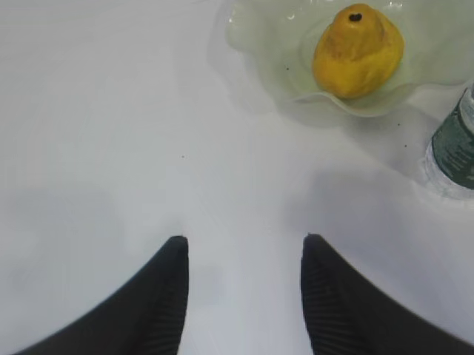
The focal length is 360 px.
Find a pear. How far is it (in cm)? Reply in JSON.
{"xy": [358, 51], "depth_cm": 28.0}
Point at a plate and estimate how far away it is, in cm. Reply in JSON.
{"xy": [260, 45], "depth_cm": 34.4}
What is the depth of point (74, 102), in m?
0.39
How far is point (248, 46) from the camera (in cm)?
32.8
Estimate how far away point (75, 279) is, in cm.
30.2
